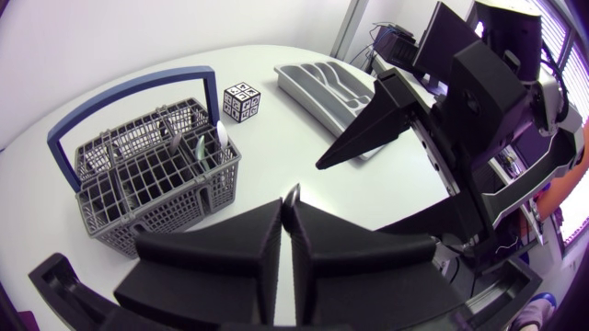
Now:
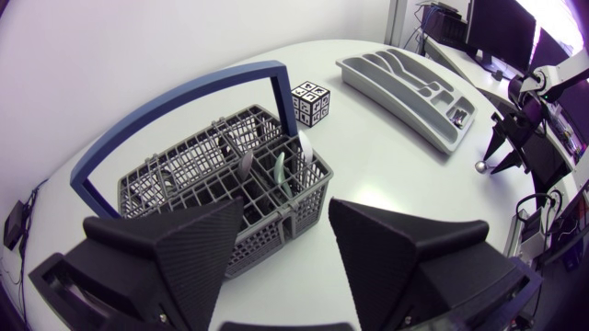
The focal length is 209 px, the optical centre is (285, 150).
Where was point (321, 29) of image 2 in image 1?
[272, 35]
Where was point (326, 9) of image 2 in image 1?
[281, 17]
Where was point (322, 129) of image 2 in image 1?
[250, 125]
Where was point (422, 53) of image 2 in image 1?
[369, 70]
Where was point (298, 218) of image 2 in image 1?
[214, 192]
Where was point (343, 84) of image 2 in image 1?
[278, 88]
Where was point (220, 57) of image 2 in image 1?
[173, 49]
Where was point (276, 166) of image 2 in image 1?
[197, 146]
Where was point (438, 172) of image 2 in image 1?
[352, 174]
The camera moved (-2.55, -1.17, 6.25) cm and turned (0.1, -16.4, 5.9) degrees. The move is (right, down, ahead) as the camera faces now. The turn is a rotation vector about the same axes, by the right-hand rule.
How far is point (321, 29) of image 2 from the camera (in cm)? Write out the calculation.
Same point in image 1: (272, 35)
Lens distortion: too large to triangulate
Depth: about 79.2 cm
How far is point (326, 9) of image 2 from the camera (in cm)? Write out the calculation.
Same point in image 1: (281, 17)
Lens distortion: too large to triangulate
Depth: about 73.1 cm
